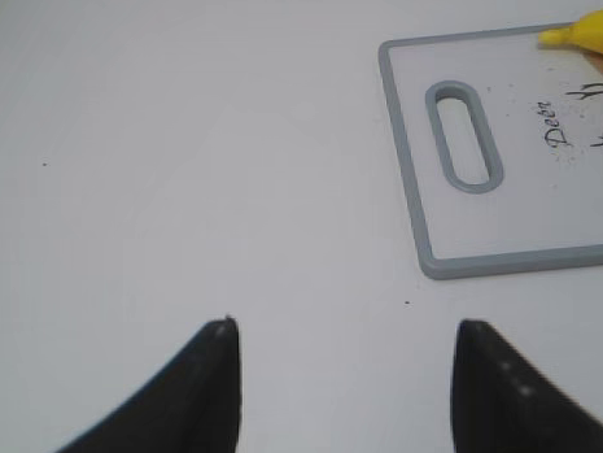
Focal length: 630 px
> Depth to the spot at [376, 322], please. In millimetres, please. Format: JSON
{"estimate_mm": 372}
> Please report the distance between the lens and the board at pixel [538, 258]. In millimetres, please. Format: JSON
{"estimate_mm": 378}
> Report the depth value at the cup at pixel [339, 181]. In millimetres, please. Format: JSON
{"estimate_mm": null}
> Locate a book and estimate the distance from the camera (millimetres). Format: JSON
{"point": null, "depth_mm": null}
